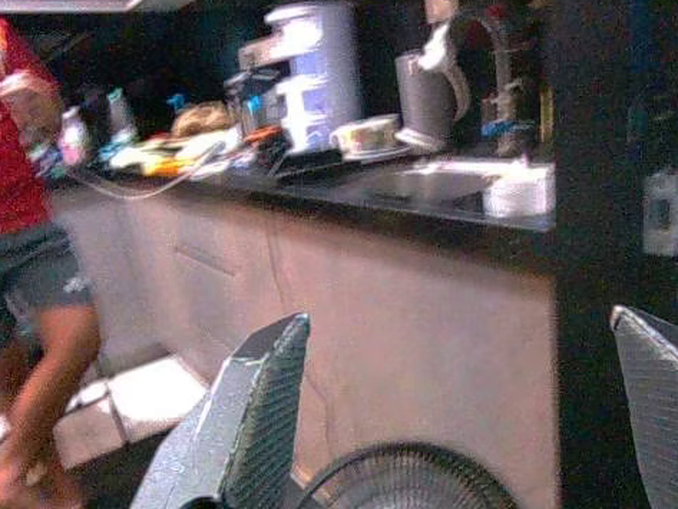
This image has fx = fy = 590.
Is the spot at pixel (488, 379) nearer the camera than the spot at pixel (263, 169), or is it the reverse? Tell me briefly.
The spot at pixel (488, 379) is nearer the lens.
If I'm looking through this camera, how far away is the spot at pixel (25, 482)? No need to be exact. Tell me briefly.
Roughly 1296 mm.
What depth does the camera see the spot at pixel (383, 240) at? No need to be exact. Tell me briefly.
Estimated at 909 mm.
Find the depth of the spot at pixel (62, 496). No need to be exact. Tell me briefly.
About 1332 mm from the camera.
distance from camera to the spot at pixel (677, 483)? No need to be exact. Tell me briefly.
Looks like 79 mm.
